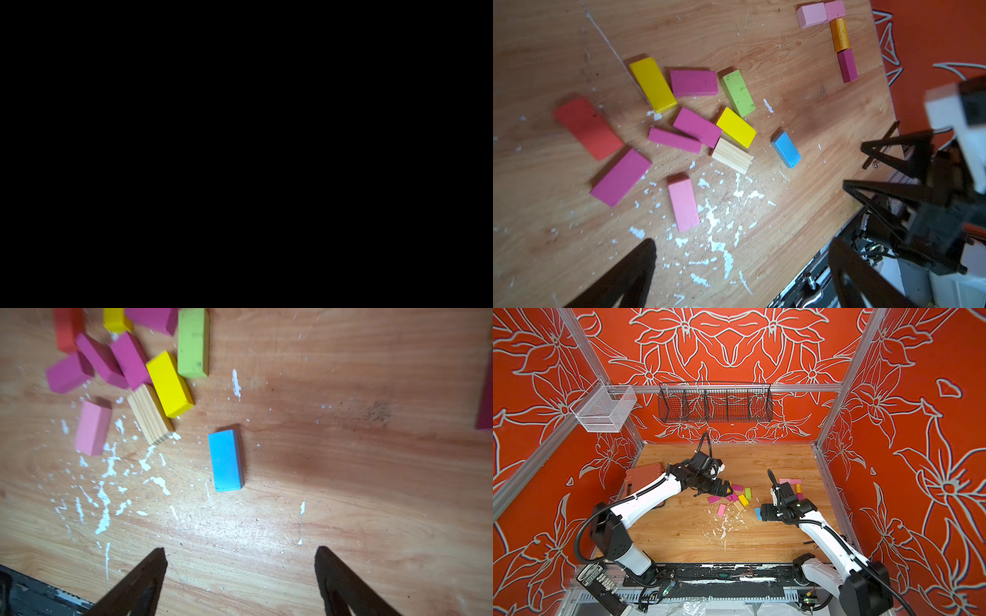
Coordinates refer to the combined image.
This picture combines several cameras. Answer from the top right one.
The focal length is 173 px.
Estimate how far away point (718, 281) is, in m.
0.26
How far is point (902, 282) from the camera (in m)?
0.49
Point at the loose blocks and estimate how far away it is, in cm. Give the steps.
Location: (695, 128)
Opposite edges: (677, 116), (718, 139)
Size in pixels = √((718 − 677)² + (139 − 116)²) = 47 px
Actual size ≈ 5.9 cm
Depth = focal length × actual size / size in pixels = 173 × 5.9 / 47 = 21.7 cm
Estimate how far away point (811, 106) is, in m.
0.34
